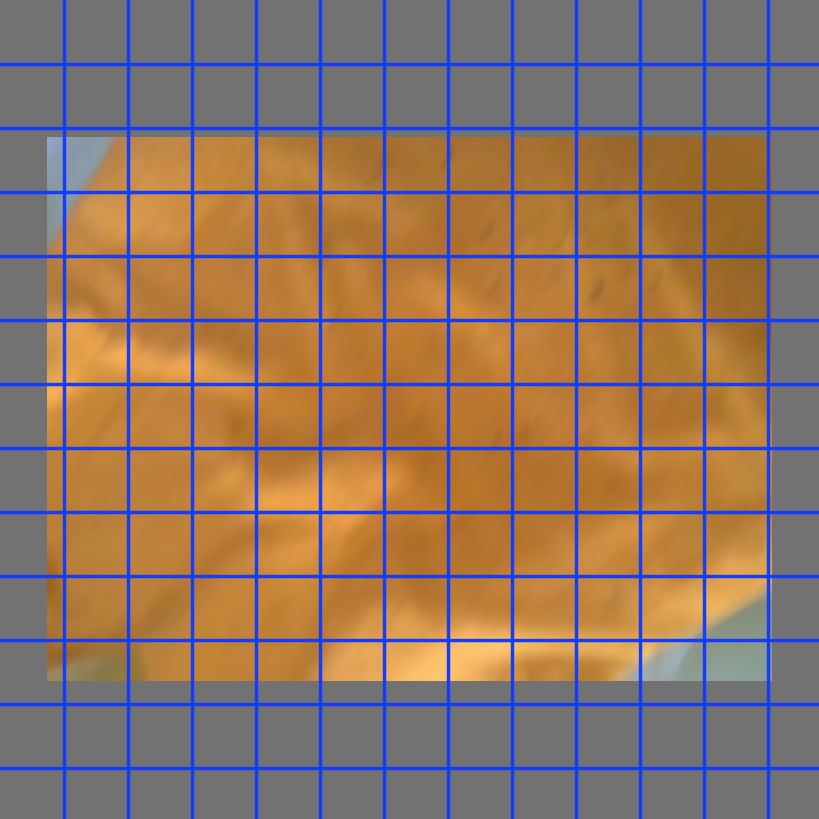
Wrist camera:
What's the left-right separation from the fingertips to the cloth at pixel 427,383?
1.3 cm to the left

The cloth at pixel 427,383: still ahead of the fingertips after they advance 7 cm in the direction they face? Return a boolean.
true

